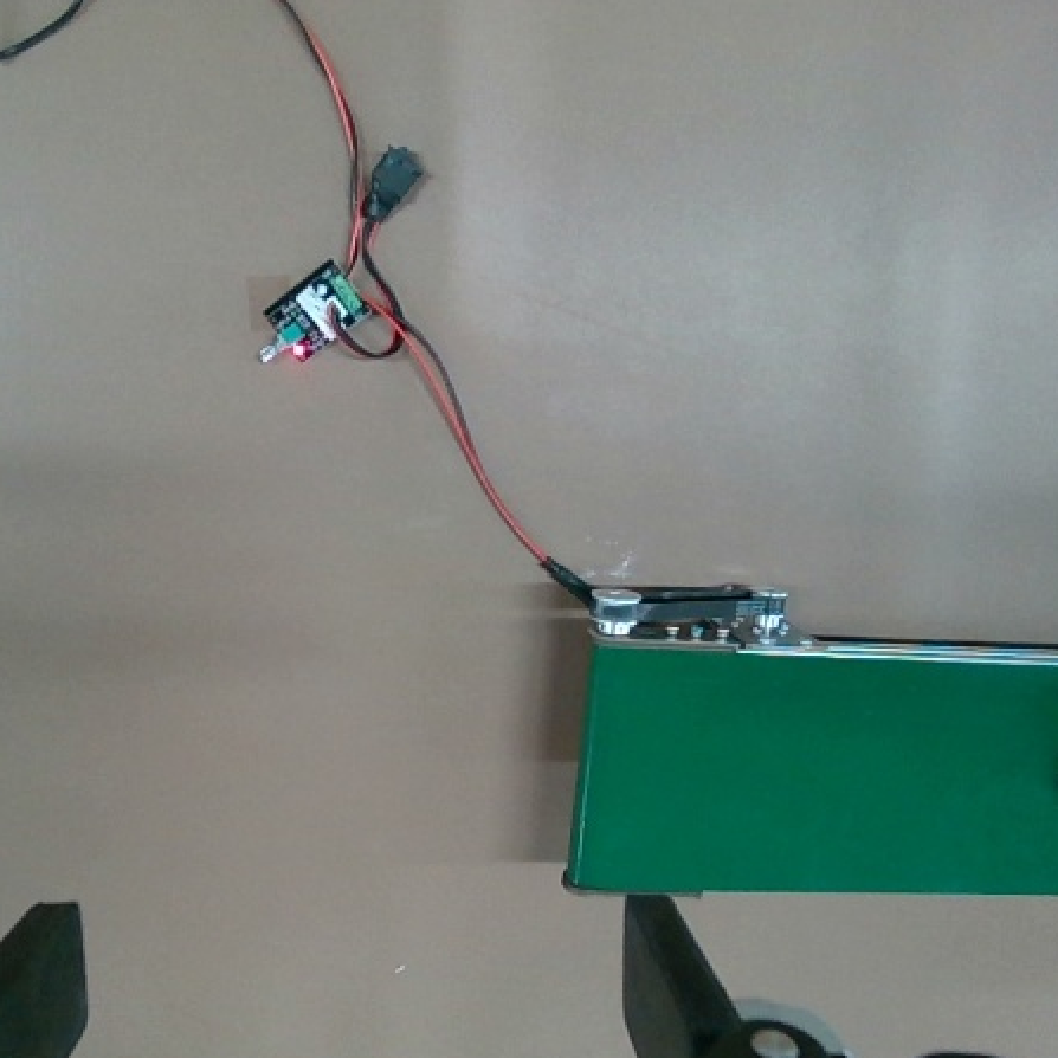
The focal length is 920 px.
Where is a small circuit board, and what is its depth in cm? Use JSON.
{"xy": [323, 304], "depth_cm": 50.6}
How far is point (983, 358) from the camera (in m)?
0.549
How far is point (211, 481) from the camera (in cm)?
53.8
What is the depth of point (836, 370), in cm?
54.5
